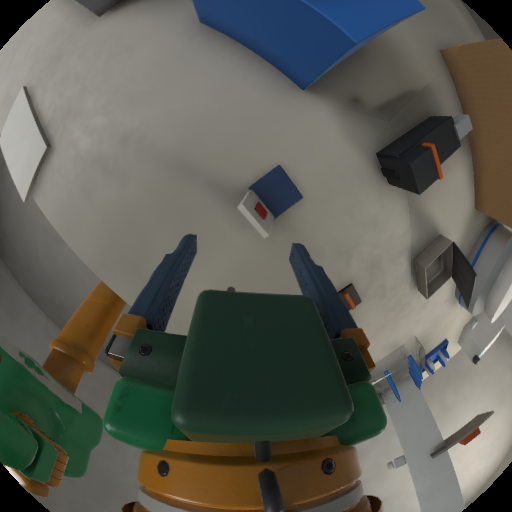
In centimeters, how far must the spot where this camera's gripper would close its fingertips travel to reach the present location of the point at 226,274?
12.8

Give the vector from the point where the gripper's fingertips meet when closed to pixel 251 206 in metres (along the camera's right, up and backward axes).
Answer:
(0.005, 0.045, -0.038)

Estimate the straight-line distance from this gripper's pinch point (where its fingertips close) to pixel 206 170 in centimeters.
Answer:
11.6

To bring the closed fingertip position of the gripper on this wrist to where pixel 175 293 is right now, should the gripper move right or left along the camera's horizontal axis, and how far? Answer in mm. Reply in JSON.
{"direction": "left", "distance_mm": 36}

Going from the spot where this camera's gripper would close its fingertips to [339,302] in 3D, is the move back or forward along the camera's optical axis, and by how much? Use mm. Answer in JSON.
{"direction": "back", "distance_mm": 68}

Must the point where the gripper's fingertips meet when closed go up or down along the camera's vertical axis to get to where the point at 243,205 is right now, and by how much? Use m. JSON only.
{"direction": "up", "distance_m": 0.043}

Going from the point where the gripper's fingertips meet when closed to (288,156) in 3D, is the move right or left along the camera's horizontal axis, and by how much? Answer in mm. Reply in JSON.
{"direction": "right", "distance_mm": 49}

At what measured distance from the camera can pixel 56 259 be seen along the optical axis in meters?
1.04

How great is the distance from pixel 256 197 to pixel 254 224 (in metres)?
0.04

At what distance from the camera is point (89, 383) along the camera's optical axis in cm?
139.9

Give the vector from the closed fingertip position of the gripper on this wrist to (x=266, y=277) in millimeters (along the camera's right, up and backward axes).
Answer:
(26, -40, -126)

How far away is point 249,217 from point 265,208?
3.9 centimetres

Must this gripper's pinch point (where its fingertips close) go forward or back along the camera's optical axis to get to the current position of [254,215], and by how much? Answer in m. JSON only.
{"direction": "forward", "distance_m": 0.036}

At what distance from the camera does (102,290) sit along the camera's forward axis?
20.52 inches

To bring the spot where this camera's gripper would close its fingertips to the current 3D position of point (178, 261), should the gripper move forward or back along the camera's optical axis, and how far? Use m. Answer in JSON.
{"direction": "back", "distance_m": 0.049}

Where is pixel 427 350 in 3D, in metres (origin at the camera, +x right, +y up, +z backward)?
(0.726, -0.400, -0.545)

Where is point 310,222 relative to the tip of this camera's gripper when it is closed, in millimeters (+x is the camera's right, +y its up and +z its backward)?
(83, 37, -88)

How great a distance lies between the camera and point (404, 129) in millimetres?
190

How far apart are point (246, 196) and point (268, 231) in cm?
4.5

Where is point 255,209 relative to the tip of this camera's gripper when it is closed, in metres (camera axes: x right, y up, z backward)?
(0.010, 0.042, -0.040)
